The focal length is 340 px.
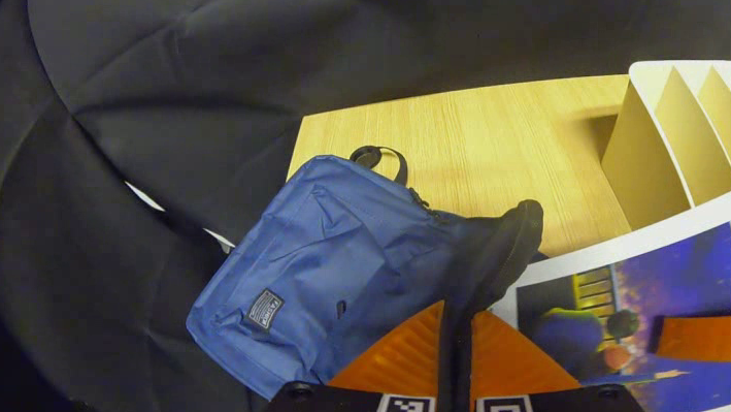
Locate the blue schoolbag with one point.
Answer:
[316, 276]

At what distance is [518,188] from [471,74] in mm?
246

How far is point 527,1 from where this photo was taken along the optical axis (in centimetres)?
33.5

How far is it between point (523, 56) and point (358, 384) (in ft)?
1.859

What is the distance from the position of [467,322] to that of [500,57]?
50.7 centimetres

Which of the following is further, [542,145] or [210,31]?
[542,145]

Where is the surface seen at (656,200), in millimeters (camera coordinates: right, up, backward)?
(335, -3, -275)

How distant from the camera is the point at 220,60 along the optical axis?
0.440 meters

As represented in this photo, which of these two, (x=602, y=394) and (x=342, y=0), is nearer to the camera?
(x=602, y=394)

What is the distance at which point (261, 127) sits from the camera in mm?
617

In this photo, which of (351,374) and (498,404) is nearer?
(498,404)

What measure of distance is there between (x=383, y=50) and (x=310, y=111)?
214mm

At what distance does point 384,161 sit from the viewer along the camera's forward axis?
0.547 metres

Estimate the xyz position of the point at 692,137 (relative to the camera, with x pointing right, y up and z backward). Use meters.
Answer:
(0.406, 0.088, -0.253)

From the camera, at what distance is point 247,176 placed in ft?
2.260

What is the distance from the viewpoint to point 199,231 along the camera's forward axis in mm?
746

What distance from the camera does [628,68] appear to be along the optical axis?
0.438 metres

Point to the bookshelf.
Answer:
(718, 131)

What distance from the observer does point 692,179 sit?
0.272 metres
